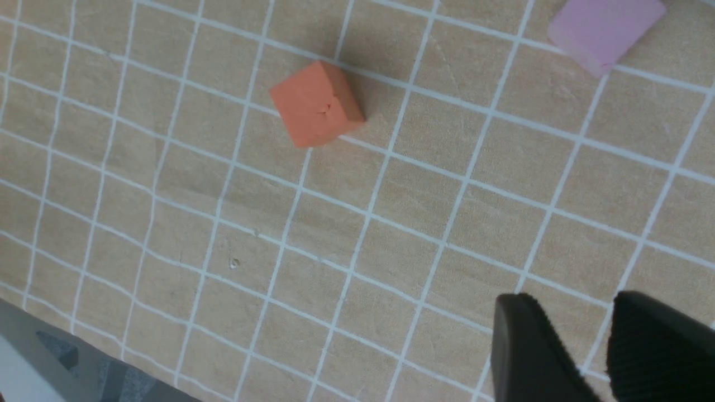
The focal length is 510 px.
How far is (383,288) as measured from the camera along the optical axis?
0.31 metres

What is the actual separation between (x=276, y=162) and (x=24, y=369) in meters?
0.32

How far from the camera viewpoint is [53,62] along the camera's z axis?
35.9 centimetres

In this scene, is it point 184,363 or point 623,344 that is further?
point 184,363

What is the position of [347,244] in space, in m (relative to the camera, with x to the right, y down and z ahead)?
(-0.013, 0.021, 0.317)

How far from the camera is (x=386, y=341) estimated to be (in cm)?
31.8

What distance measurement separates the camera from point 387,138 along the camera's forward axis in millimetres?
300

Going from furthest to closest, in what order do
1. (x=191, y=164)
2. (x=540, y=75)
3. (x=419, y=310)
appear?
(x=191, y=164) → (x=419, y=310) → (x=540, y=75)

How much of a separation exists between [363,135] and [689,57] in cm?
17.3

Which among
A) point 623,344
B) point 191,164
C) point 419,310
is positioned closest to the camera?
point 623,344

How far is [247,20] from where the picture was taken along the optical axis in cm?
31.4

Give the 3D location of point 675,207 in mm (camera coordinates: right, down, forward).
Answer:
(158, -1, 262)

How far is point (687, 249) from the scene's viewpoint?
0.26 m

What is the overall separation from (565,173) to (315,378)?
0.664ft

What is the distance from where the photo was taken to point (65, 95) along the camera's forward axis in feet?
1.18

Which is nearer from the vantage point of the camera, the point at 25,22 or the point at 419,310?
the point at 419,310

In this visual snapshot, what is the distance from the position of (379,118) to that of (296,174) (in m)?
0.06

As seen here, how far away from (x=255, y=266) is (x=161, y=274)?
0.243 ft

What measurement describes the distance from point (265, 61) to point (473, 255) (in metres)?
0.17

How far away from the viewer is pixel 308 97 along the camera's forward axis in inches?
10.84

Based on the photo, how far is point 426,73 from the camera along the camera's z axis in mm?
289

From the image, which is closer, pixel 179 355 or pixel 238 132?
pixel 238 132

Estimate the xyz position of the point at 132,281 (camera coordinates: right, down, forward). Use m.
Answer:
(-0.170, 0.051, 0.367)
